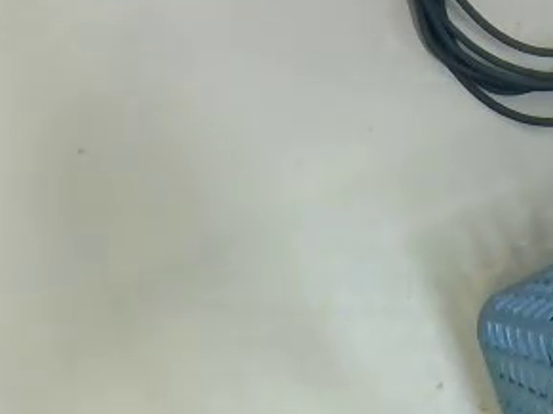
Tell me how far into the scene point x=18, y=52 sits, measured from the camera. (in millimeters) Format: JSON
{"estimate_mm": 309}
What's the range from the camera to point x=151, y=245? (in millimeters) Format: JSON
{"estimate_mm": 311}
Guess how far point x=352, y=263 is from the lens. (in millimeters) Format: JSON
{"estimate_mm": 320}
How far away does point x=303, y=78 sit from the point where this was shot? (in millimeters) Format: JSON
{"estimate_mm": 322}
Camera distance of point x=75, y=95? (in millimeters) Format: JSON
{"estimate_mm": 311}
What is the distance between the camera and point x=37, y=302? (in millimeters) Format: JSON
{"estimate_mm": 305}
Please verify whether the lens is less than 200 mm from point x=344, y=394. Format: JSON
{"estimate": false}
